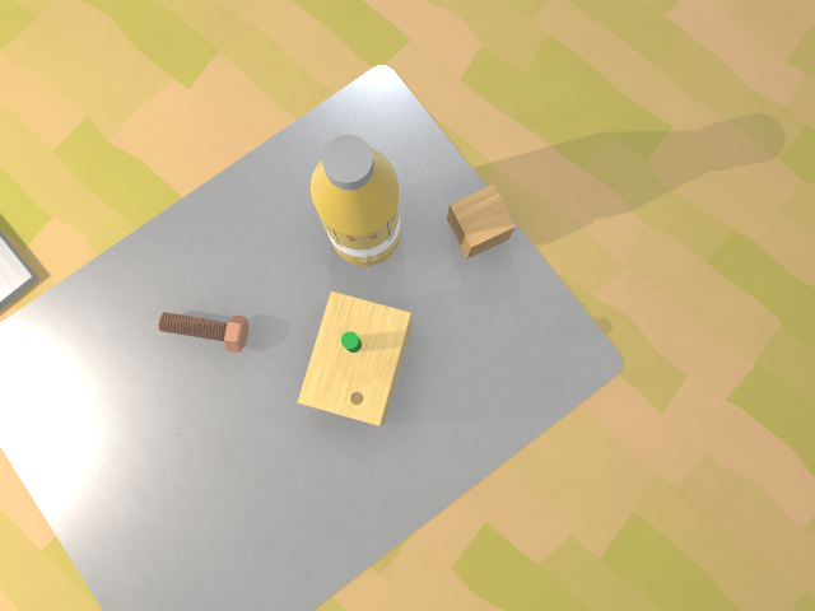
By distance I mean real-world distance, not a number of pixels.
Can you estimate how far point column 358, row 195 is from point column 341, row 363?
11.6 cm.
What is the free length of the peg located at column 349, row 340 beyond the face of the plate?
2.7 cm.
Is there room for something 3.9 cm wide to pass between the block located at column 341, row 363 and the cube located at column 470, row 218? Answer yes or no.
Yes.
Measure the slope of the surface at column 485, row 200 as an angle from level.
0°.
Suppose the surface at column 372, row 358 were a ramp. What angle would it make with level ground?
0°.
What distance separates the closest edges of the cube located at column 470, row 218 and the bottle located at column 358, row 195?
3.9 cm.
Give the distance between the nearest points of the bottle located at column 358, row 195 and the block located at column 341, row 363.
3.7 cm.
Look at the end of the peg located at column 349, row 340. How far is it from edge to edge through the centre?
1.1 cm.
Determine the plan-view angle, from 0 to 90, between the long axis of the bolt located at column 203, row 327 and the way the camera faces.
79°.
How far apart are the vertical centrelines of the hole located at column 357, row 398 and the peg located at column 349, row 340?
3.7 cm.
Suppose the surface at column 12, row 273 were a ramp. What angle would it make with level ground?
0°.
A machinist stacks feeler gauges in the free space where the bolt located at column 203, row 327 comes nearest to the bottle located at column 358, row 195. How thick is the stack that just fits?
8.9 cm.
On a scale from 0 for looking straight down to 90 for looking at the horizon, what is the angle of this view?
9°.
